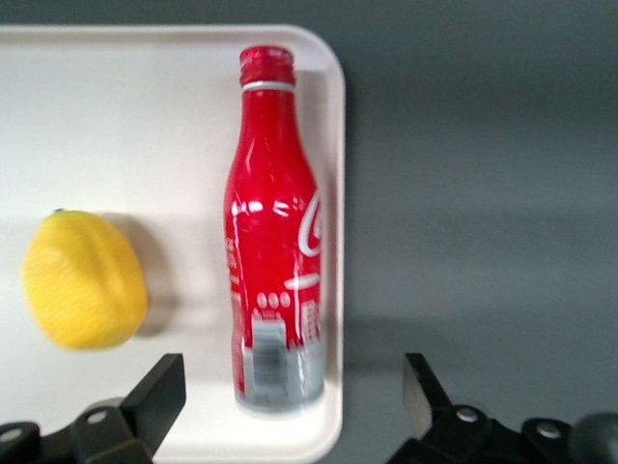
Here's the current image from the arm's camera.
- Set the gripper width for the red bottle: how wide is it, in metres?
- 0.048 meters
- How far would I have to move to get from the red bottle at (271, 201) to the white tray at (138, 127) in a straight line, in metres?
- 0.105 meters
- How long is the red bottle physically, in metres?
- 0.184 meters
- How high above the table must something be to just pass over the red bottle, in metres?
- 0.049 meters
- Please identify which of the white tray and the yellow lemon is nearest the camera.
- The yellow lemon
